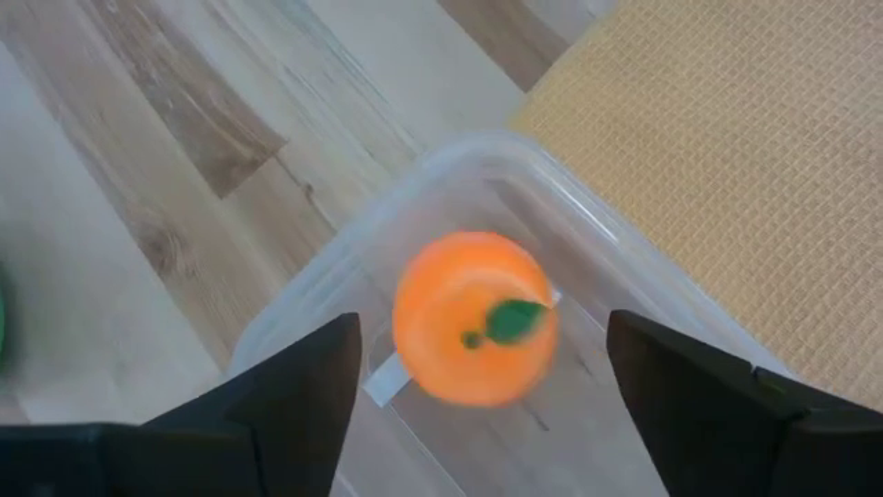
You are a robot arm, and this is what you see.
The arm brings its fingertips to the orange toy fruit located at <473, 336> by translating the gripper 2mm left, 13mm down and 18mm forward.
Relative to where the gripper currently aims, the tupperware located at <455, 164> lies 7mm left and 33mm up.
Only counting the approach direction, the tupperware located at <455, 164> is forward of the fingertip plane by 40mm.
